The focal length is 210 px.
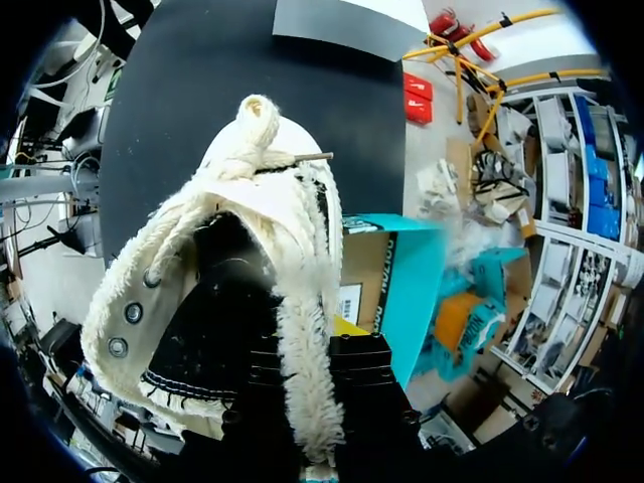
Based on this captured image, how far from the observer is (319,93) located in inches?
13.43

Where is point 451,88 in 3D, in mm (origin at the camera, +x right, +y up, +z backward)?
(1061, 1254, -1189)

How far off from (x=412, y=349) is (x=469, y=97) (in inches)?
80.00

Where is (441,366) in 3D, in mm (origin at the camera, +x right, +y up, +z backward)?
(901, -976, -1227)

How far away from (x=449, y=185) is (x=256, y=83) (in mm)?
1417

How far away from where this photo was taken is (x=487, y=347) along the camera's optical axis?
1346mm

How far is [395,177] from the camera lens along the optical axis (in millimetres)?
417

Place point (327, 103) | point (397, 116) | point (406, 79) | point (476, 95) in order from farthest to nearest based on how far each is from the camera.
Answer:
point (476, 95), point (406, 79), point (397, 116), point (327, 103)

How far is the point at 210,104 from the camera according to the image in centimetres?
29.5

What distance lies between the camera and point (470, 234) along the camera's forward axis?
48.27 inches

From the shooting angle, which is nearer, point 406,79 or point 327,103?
point 327,103

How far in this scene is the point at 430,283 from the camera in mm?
323

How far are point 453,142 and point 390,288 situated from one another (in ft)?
4.762

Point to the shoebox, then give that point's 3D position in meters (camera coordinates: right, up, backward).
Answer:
(409, 292), at (0.162, -0.101, -0.372)

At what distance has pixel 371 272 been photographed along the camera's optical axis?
44.2cm

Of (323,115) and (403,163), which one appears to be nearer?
(323,115)

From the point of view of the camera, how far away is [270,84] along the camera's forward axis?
31.5cm

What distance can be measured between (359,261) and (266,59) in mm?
460
